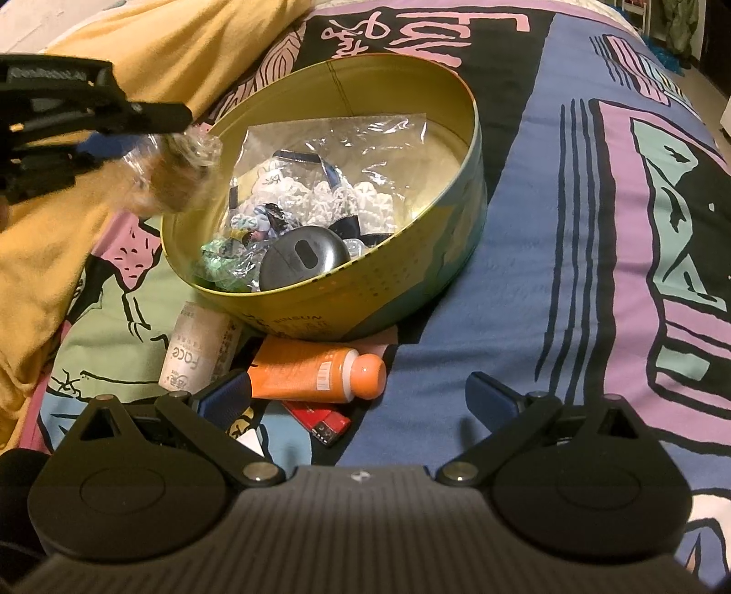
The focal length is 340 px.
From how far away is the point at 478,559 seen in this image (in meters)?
0.035

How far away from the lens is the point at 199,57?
0.418m

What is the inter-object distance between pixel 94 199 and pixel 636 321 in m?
0.635

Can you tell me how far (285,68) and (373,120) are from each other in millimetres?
357

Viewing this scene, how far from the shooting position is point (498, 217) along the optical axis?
248 mm

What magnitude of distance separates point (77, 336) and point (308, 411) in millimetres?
325

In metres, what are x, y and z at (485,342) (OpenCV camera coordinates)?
(0.077, 0.032, 0.199)

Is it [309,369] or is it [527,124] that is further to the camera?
[527,124]

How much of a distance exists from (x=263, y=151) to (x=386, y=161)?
0.124 metres

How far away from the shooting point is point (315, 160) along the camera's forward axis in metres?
0.292

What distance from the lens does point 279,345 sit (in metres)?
0.242

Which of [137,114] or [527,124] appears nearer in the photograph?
[137,114]

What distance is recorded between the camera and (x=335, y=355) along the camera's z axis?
207mm

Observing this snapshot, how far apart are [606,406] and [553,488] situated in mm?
39

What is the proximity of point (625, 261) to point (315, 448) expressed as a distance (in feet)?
0.836

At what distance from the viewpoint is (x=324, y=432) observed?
204 mm

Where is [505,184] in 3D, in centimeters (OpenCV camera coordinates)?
(12.2, -9.0, 26.0)

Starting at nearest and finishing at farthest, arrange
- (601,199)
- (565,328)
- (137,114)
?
(137,114) < (565,328) < (601,199)

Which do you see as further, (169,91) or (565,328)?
(169,91)

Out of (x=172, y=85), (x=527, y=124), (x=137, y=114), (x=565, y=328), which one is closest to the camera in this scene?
(x=137, y=114)

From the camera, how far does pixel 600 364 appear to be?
0.165 meters

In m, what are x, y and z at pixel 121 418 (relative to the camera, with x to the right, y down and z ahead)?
(-0.059, 0.032, 0.064)

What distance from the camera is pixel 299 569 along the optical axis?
0.113 feet
